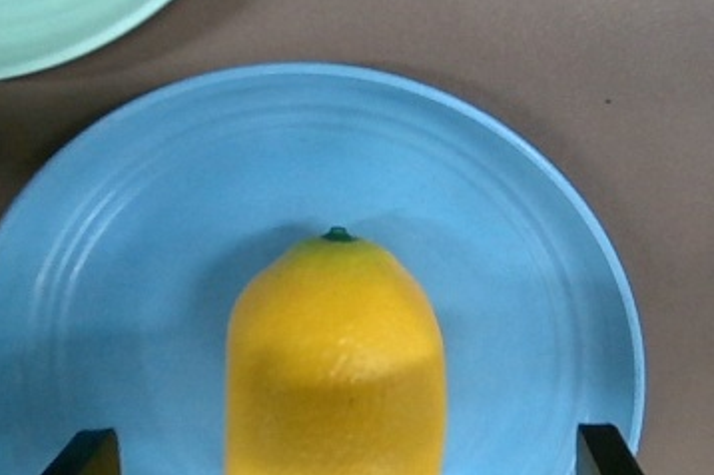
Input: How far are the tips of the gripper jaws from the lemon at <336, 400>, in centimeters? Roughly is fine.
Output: That's about 2 cm.
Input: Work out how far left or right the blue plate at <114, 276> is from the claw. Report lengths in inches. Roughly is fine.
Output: About 3 in left.
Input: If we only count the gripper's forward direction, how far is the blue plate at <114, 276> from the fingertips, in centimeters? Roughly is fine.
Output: 7 cm more.
